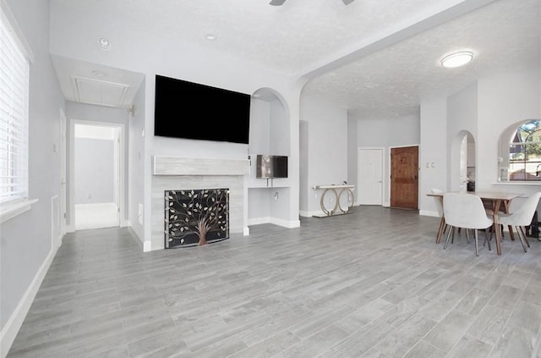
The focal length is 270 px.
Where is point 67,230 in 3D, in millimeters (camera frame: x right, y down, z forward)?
(-3606, 915, 4727)

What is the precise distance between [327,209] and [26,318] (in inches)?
237

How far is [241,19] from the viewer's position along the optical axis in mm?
3291

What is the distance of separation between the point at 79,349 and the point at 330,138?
6467mm

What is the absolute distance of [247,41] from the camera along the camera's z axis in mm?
3777

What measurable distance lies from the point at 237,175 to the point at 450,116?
17.3 ft

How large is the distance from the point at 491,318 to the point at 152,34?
4.61 m

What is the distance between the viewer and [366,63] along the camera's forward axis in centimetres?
454

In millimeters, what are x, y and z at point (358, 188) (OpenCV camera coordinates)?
(2913, 307, 8789)

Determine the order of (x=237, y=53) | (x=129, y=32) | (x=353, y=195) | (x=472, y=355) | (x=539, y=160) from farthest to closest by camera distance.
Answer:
(x=353, y=195)
(x=539, y=160)
(x=237, y=53)
(x=129, y=32)
(x=472, y=355)

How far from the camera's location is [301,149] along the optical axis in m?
6.76

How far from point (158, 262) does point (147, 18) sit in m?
2.95

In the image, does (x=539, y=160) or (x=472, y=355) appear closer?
(x=472, y=355)

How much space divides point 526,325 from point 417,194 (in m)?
6.63

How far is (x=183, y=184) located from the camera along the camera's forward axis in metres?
3.87

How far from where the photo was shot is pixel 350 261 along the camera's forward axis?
3.17 metres

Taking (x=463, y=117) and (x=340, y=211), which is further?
(x=340, y=211)

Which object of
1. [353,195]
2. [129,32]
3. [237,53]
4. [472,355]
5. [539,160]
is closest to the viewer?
[472,355]

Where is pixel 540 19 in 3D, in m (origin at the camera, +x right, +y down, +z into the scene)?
(3.29, -1.94, 3.25)

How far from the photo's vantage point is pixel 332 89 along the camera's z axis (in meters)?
5.90

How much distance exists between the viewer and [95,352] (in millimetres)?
1558

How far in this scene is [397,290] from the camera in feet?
7.80

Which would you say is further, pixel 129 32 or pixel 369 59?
pixel 369 59
